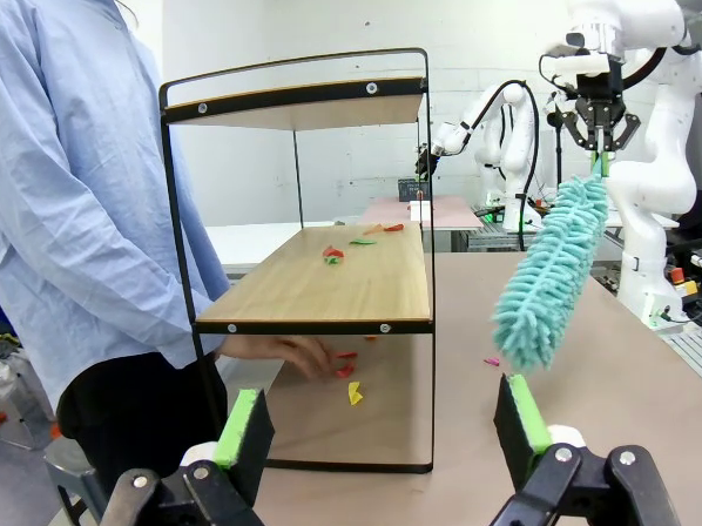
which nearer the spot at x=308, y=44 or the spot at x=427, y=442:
the spot at x=427, y=442
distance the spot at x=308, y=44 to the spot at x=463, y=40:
1.31 m
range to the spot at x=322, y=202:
3.62 m
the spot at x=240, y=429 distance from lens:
0.11 m
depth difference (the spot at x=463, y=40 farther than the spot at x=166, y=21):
1.48 m
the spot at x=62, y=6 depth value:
0.37 m
